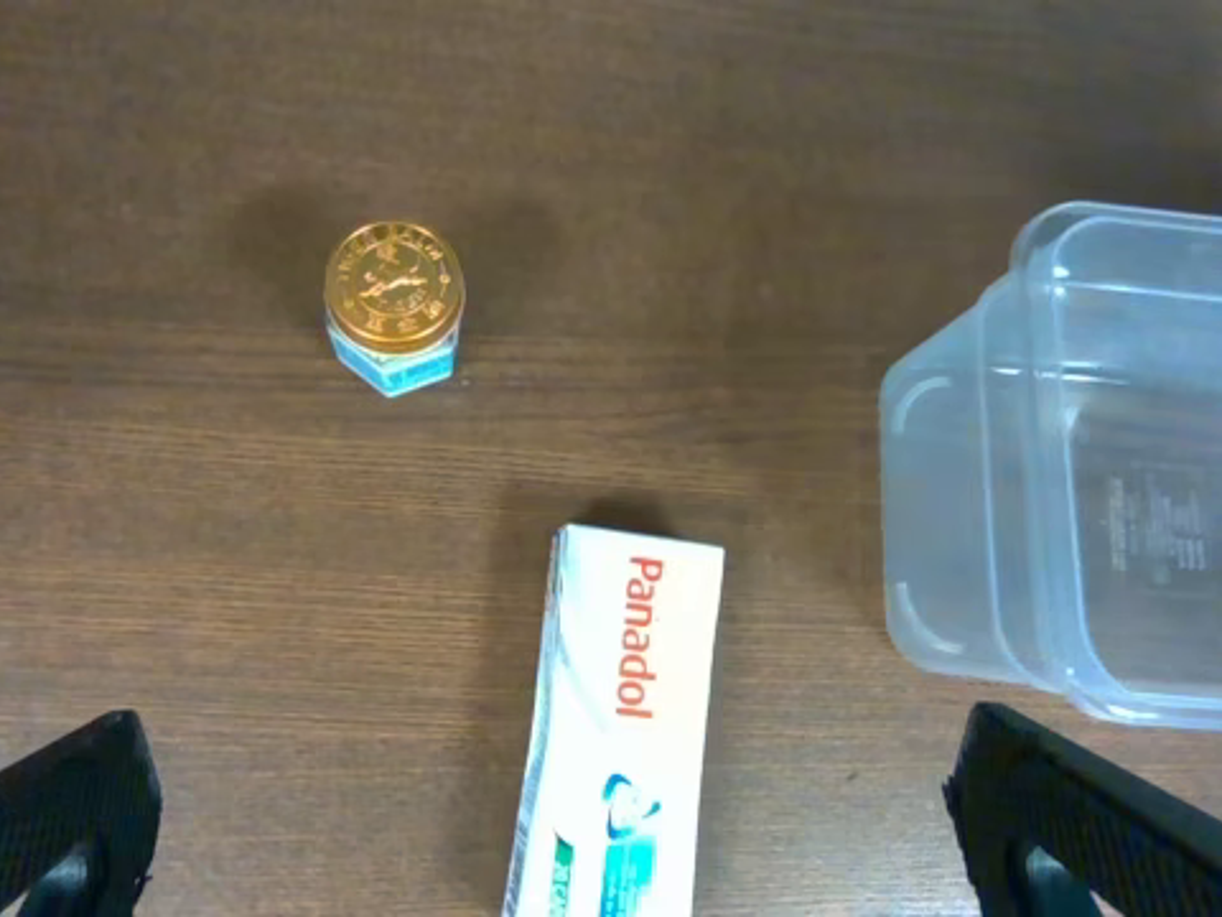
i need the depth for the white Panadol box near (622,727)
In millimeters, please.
238 mm
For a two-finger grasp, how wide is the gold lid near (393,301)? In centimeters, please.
3.9 cm
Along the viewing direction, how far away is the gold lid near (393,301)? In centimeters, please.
23.8 cm
